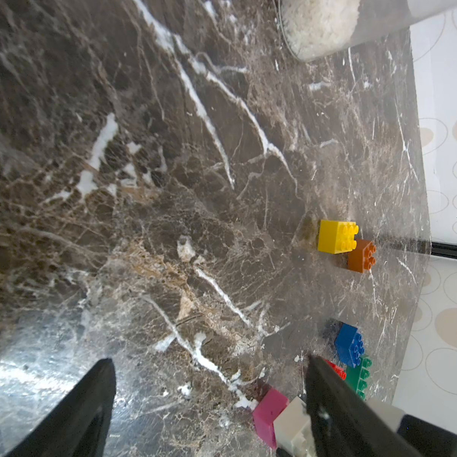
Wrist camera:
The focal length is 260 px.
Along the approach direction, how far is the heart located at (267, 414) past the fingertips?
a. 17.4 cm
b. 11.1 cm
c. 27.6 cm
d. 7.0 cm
d
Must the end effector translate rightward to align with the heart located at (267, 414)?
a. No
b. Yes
b
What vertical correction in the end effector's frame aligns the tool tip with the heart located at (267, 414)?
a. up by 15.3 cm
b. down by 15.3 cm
b
